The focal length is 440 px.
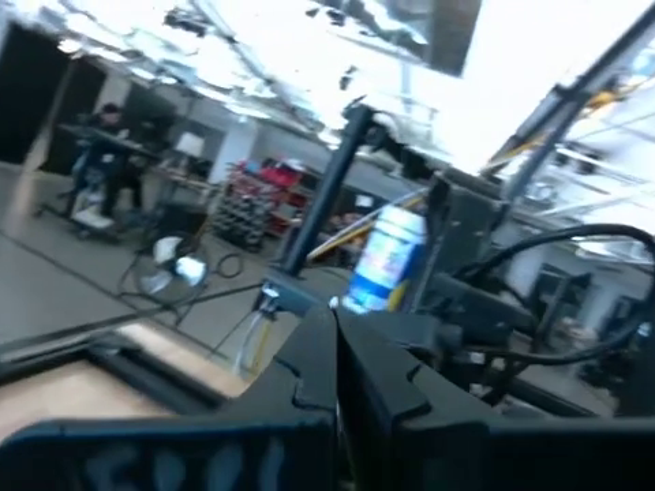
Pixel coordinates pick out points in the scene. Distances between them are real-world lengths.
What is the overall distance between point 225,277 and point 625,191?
3894 mm

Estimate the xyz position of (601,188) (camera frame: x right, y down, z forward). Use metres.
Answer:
(2.665, -0.552, 4.475)

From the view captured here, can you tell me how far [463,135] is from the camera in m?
4.823

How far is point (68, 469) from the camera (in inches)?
1.38

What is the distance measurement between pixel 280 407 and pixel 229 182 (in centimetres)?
472.2

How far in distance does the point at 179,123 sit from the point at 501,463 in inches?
192.76

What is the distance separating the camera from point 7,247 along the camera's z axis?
116.03 inches

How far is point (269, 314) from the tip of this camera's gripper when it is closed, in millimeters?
860

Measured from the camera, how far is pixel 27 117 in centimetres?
439.0

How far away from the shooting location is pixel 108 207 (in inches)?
163.57

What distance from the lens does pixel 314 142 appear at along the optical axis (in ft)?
16.123

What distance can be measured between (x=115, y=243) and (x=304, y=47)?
2649 millimetres

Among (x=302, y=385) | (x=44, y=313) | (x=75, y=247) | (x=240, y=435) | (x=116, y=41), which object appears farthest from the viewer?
(x=116, y=41)

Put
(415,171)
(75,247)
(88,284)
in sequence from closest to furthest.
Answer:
(415,171)
(88,284)
(75,247)

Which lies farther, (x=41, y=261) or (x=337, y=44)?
(x=337, y=44)

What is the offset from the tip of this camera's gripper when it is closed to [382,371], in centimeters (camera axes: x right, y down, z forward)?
(0.6, 0.1, -3.7)

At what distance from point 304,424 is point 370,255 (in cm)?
81.0

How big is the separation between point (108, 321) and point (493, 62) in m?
3.211

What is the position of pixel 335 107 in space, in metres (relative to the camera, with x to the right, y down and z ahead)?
(0.072, -1.505, 4.831)

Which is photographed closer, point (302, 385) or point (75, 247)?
point (302, 385)

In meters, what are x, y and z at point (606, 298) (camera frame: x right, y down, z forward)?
(2.679, 0.508, 4.402)

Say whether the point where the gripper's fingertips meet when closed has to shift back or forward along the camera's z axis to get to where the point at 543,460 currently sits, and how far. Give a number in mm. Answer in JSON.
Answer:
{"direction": "back", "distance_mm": 72}

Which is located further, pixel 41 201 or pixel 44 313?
pixel 41 201

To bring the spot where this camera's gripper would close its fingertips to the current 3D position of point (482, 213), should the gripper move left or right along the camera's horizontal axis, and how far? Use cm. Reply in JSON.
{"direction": "right", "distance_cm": 14.7}

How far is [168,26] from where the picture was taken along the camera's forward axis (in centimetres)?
420.0

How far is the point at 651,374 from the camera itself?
340.1 cm

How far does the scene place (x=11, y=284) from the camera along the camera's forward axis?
2467mm
